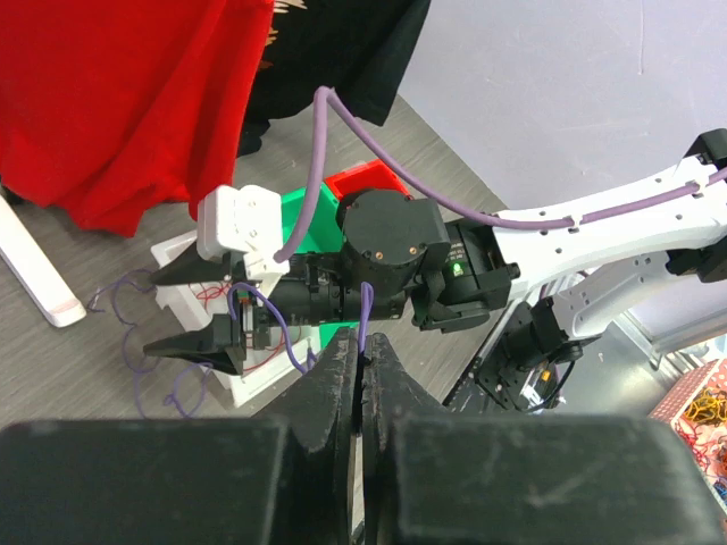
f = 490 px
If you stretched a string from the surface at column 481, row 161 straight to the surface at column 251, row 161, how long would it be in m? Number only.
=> 0.466
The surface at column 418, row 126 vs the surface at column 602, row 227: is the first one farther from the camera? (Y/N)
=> Y
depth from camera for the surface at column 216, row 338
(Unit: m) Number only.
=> 0.334
